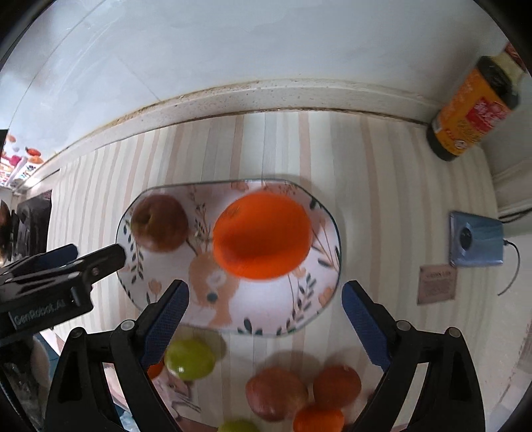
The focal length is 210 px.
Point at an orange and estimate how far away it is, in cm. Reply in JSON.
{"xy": [262, 234], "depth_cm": 14.7}
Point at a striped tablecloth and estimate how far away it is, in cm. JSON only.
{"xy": [382, 199], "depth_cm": 20.9}
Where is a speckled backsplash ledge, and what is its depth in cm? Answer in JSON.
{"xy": [266, 96], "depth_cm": 22.3}
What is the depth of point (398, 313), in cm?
18.8
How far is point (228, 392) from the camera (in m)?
0.202
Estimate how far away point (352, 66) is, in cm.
16.5
